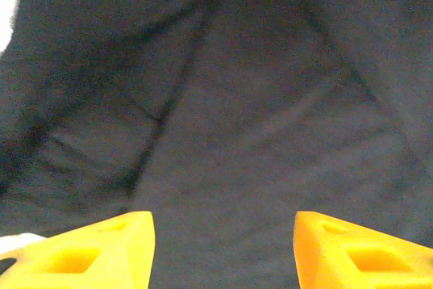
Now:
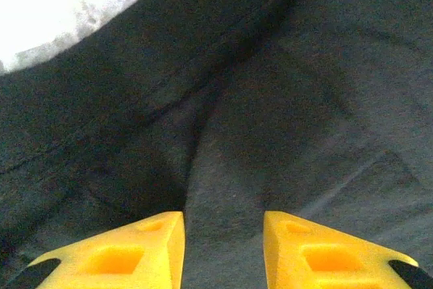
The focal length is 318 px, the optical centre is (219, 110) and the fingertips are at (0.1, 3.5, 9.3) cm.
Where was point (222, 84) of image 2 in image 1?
[217, 4]
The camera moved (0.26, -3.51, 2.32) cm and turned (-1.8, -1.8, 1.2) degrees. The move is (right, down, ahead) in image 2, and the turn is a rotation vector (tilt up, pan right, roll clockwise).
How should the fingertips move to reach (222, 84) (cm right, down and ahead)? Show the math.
In image 1: (217, 4)
Lens distortion: small
With the camera's turn undone = (217, 4) rotated by (1.8, 1.8, -1.2) degrees = (225, -7)
Parallax in y = -7 - 84 = -91 px
Pixels from centre = -7 - 110 = -117 px
Depth = (focal length · move down - pixels from centre · move ahead) / parallax = (318 · (-3.51) - (-117) · 2.32) / (-91) = (-1116.18 - (-271.44)) / (-91) = -844.74 / (-91) = 9.3 cm
Right of the camera = (x - centre x) · depth / focal length = (222 - 219) · 9.3 / 318 = 0.1 cm
Down from the camera = (y - centre y) · depth / focal length = (84 - 110) · 9.3 / 318 = -0.8 cm
Offset = (right, down, depth) - fingertips = (0.1, -0.8, 9.3) - (0.1, 3.5, 9.3) = (0.0, -4.3, 0.0) cm
Between the fingers? no
